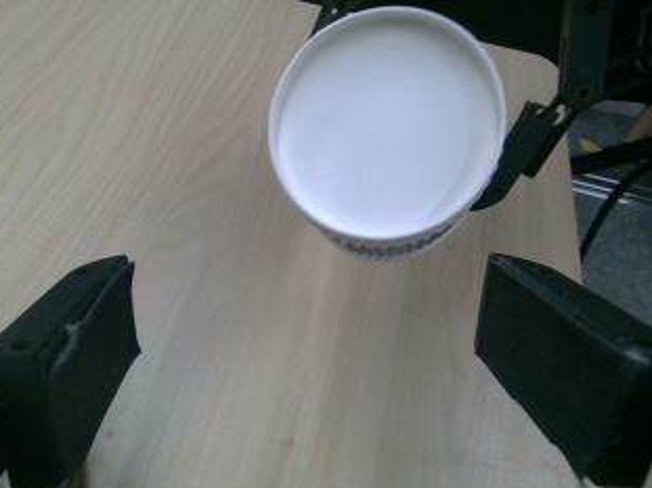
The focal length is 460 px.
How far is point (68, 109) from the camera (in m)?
0.338
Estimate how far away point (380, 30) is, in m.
0.113
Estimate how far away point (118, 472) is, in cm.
20.8
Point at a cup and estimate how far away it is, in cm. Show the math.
Pixel: (386, 116)
Opposite edges: (314, 223), (460, 28)
Apparent size = sqrt((460 - 314)^2 + (223 - 28)^2) = 244 px
True size: about 5.7 cm
Distance from the camera = focal length * true size / apparent size = 460 * 5.7 / 244 = 10.7 cm
